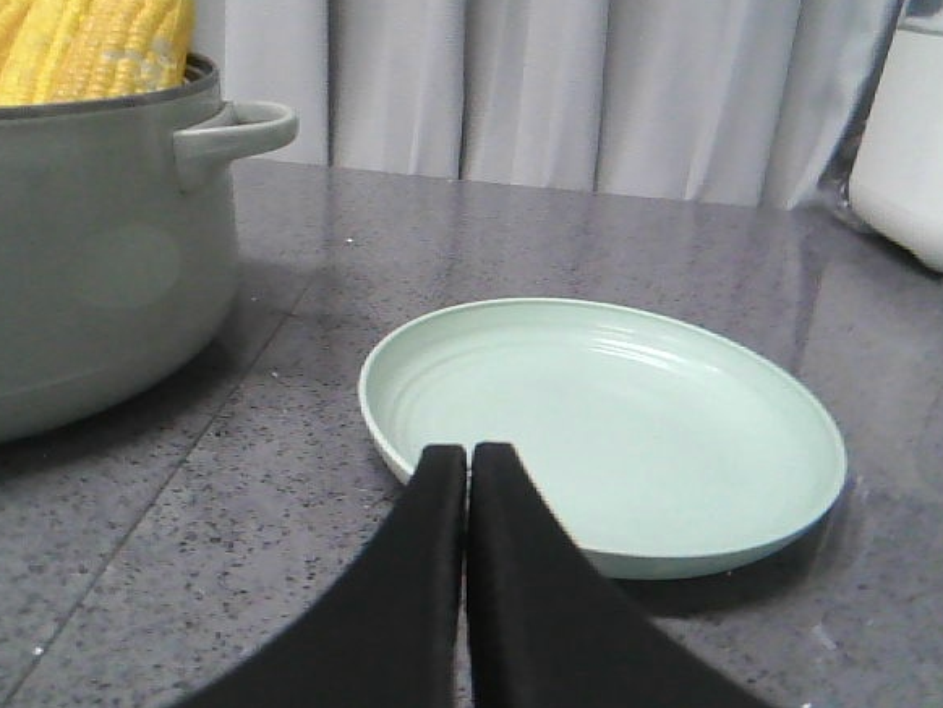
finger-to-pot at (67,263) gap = 22 centimeters.
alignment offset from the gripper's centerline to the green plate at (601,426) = Right by 6 centimeters, down by 11 centimeters.
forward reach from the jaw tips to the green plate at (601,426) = 21 centimeters.
